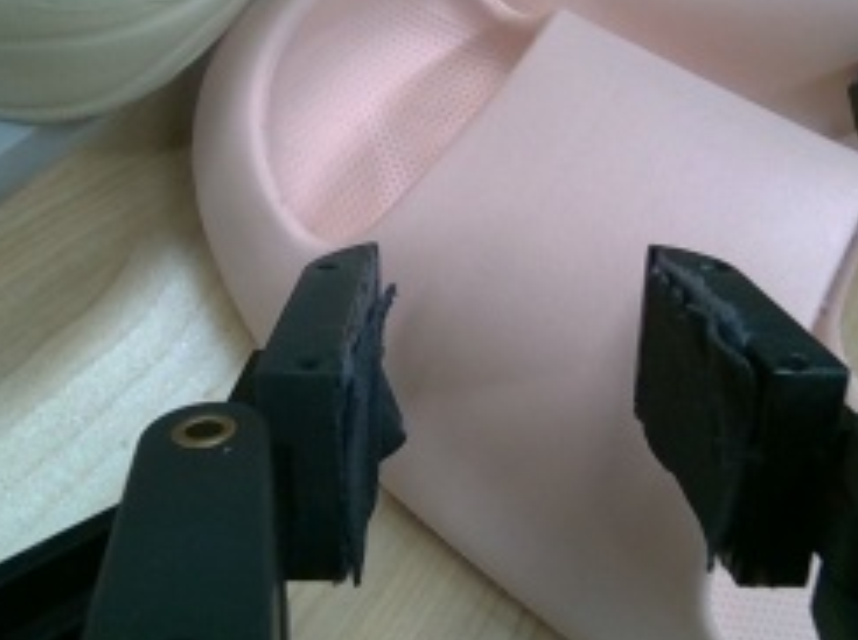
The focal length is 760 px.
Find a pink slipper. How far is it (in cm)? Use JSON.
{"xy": [569, 152], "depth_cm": 14.0}
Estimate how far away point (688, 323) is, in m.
0.090
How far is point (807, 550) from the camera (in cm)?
7.9
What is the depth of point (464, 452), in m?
0.133
